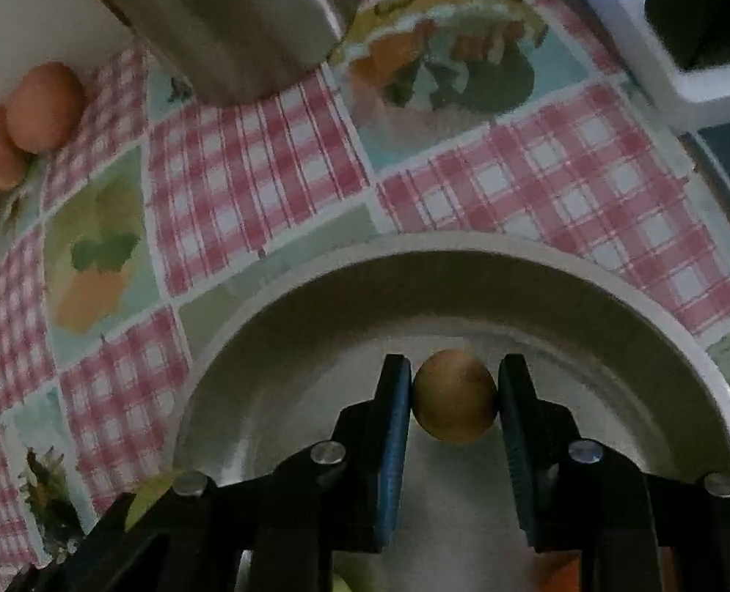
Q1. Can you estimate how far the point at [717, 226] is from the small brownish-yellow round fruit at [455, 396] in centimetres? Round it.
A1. 14

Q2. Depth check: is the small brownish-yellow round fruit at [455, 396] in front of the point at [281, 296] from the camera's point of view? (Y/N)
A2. Y.

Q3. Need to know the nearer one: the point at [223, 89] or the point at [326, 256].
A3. point at [326, 256]

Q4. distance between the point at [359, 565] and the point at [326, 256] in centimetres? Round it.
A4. 13

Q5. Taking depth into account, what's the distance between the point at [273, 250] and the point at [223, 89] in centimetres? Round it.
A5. 10

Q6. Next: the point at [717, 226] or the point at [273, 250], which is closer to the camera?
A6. point at [717, 226]

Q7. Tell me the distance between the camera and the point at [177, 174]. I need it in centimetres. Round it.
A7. 24

